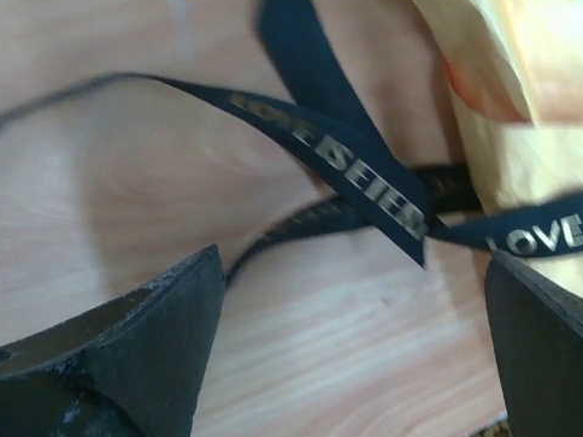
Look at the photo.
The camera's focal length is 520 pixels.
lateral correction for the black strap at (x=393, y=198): Right.
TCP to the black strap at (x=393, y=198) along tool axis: 5.0 centimeters.
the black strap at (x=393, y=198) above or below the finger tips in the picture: Above.
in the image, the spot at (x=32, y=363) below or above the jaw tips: Below.
